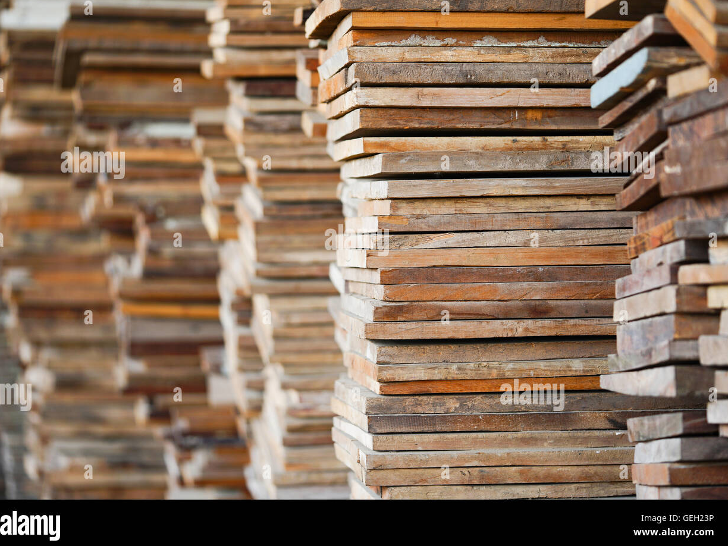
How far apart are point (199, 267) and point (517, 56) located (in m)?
4.71

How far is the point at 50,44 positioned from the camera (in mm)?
8913

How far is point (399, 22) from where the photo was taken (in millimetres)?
3794

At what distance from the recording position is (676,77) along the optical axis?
2915mm

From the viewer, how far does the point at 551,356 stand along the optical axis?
3877 mm

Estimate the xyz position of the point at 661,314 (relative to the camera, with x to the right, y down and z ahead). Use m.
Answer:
(0.84, 0.12, 3.06)

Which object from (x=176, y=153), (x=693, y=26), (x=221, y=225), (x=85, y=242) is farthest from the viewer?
(x=85, y=242)

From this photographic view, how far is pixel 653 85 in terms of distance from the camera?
300 cm

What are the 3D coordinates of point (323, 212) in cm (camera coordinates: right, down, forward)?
(-21, -32, 573)

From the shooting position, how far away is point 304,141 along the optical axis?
5.73m

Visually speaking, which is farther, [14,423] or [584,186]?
[14,423]

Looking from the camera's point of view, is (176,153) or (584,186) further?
(176,153)

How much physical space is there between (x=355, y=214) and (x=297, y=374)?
173cm

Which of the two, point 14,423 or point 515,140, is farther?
point 14,423

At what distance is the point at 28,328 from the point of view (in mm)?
10513

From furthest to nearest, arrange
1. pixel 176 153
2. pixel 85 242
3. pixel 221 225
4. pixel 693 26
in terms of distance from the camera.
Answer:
1. pixel 85 242
2. pixel 176 153
3. pixel 221 225
4. pixel 693 26

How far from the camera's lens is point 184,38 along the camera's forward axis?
7.42 meters

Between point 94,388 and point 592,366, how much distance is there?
754 centimetres

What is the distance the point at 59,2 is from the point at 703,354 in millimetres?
6224

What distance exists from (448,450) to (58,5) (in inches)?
212

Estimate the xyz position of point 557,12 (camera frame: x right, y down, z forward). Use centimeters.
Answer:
(69, -93, 390)

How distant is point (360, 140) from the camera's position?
3850 millimetres
